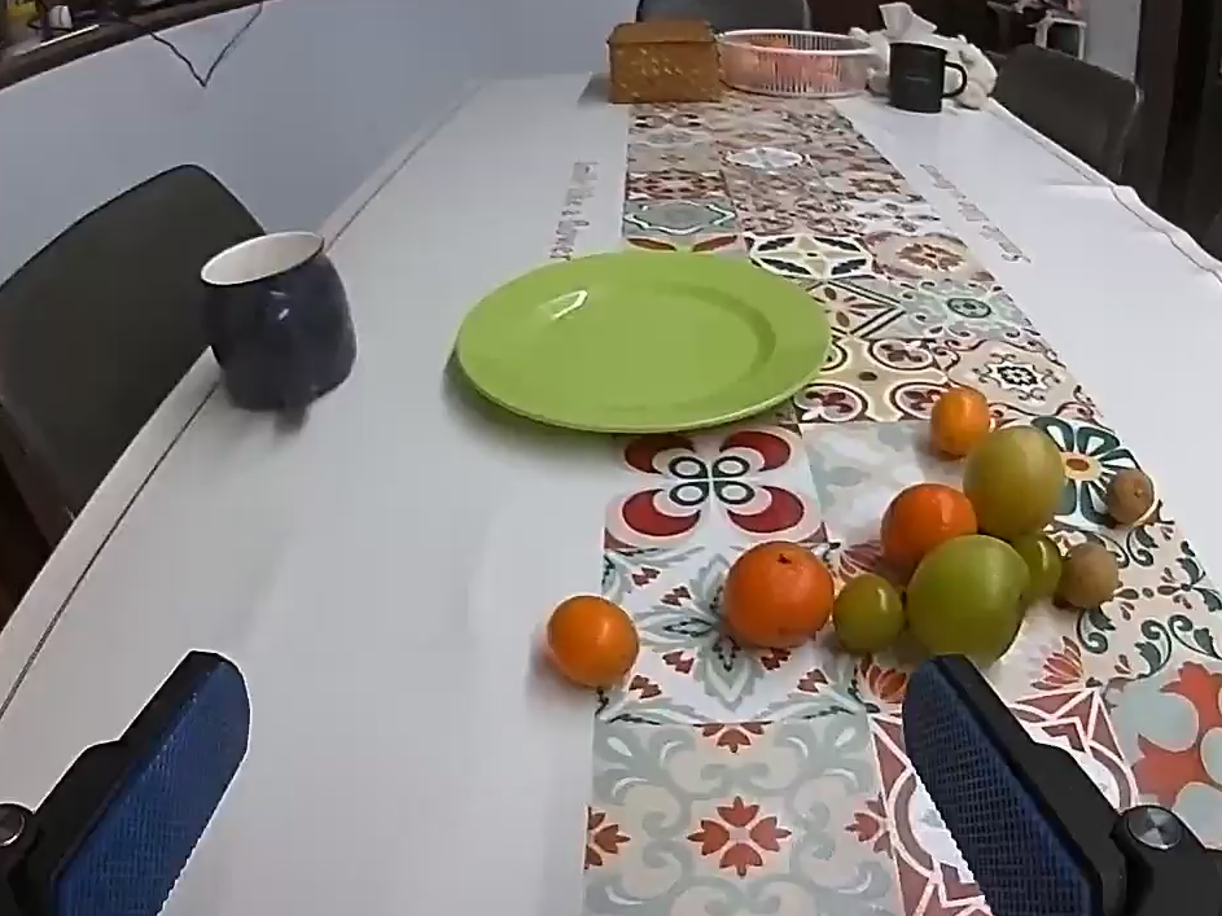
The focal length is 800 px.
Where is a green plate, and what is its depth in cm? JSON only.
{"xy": [631, 345], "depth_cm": 47.8}
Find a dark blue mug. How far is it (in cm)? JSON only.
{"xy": [277, 316], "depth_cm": 41.1}
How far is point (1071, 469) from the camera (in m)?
0.355
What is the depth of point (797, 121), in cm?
94.8
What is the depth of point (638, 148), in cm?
86.3
